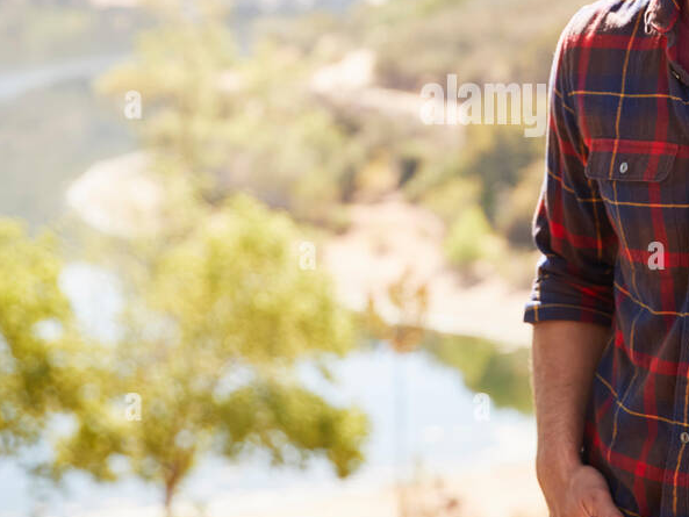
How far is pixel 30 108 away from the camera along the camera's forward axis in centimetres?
6557

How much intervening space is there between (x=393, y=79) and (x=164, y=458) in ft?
96.6

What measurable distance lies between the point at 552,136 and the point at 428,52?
43.7 metres

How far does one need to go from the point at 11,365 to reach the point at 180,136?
933 inches

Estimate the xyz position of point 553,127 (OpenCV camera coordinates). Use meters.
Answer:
(0.34, -0.21, 1.95)

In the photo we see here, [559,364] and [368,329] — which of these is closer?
[559,364]

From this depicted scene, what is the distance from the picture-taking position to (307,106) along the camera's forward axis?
4235 centimetres

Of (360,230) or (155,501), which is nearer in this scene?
(155,501)

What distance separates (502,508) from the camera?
59.5 ft

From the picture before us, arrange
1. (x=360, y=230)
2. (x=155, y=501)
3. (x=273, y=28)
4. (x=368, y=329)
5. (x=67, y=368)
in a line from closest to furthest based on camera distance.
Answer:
(x=67, y=368) → (x=155, y=501) → (x=368, y=329) → (x=360, y=230) → (x=273, y=28)

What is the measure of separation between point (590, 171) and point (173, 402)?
16.0 m

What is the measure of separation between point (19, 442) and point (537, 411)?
16222 mm

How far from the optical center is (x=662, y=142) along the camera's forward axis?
1.71 meters

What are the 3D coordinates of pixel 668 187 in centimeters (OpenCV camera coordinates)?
(47, -10, 170)

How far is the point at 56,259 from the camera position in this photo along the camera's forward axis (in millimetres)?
18137

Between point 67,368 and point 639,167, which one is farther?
point 67,368

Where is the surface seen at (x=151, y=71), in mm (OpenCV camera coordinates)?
(-6189, -6066, 39578)

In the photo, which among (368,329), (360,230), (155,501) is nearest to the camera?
(155,501)

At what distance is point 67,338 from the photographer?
56.5ft

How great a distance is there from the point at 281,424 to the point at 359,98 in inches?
1057

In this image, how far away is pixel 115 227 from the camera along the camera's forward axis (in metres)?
41.4

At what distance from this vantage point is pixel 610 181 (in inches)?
69.7

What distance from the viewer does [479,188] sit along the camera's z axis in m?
34.0
